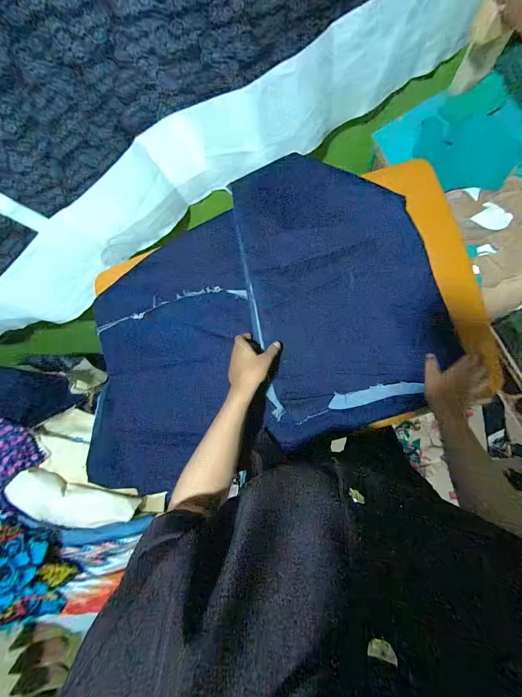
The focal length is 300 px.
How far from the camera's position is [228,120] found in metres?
0.572

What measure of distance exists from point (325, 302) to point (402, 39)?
1.667ft

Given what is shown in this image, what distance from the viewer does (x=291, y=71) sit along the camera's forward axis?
512 mm

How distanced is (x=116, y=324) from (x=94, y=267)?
0.178 metres

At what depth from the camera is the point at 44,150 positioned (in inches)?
17.18

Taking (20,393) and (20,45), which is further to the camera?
(20,393)

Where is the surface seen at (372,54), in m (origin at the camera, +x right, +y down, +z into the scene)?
(0.209, -0.549, 0.555)

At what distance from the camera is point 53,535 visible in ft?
2.028

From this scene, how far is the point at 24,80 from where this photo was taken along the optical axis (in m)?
0.364

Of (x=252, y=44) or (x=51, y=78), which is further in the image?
(x=252, y=44)

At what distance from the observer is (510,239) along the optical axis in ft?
2.089

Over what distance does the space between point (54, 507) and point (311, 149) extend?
998mm

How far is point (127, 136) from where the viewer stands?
1.615ft

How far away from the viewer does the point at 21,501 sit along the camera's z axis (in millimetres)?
643

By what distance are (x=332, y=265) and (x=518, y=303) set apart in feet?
1.342

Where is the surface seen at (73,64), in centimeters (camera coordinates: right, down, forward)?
(-24.1, -36.6, 38.2)

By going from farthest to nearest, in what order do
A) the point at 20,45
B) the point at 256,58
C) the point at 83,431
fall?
1. the point at 83,431
2. the point at 256,58
3. the point at 20,45

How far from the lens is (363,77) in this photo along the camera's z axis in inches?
23.36

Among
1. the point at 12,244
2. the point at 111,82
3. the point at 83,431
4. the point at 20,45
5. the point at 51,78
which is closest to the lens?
the point at 20,45

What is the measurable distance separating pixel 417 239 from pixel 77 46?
57.2cm

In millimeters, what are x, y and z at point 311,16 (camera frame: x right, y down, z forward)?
(75, -492, 441)

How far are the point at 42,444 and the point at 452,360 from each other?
2.930 ft

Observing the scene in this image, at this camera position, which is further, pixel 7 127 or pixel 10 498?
pixel 10 498
